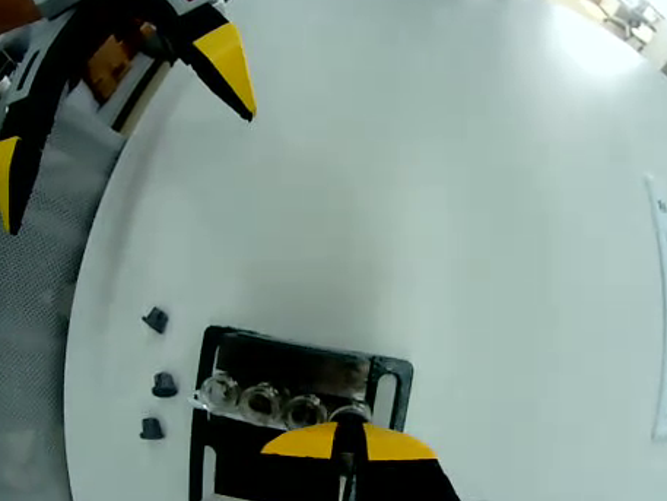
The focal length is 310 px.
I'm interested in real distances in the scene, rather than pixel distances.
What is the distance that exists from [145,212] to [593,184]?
0.41 metres

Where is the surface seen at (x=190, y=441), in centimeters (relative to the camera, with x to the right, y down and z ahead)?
(-10.1, 12.9, 16.7)

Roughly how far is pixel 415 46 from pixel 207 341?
337 mm

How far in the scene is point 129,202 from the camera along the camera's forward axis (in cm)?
23.0

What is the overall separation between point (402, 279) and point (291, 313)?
75 mm

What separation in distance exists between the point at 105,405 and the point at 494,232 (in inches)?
13.10

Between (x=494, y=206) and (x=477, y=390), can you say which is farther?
(x=494, y=206)

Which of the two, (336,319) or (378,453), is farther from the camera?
(336,319)

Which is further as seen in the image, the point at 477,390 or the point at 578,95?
the point at 578,95

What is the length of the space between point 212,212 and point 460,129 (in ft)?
0.69

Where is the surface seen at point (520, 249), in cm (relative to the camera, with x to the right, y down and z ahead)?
(13.7, -0.4, 19.8)

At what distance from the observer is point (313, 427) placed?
9.6 centimetres

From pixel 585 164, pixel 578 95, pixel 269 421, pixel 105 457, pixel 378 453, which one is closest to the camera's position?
pixel 378 453

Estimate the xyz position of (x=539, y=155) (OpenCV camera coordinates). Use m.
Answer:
(0.181, -0.089, 0.223)

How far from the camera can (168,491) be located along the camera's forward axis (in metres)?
0.16

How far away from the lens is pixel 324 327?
18.9cm

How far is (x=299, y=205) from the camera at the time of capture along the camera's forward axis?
0.709 ft

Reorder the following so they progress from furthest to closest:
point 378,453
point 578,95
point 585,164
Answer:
point 578,95
point 585,164
point 378,453

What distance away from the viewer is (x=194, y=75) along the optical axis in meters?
0.28

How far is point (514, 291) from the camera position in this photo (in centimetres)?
18.9

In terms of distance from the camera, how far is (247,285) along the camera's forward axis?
20.0 cm

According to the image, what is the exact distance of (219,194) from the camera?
8.80 inches

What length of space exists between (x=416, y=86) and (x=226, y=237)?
0.21m
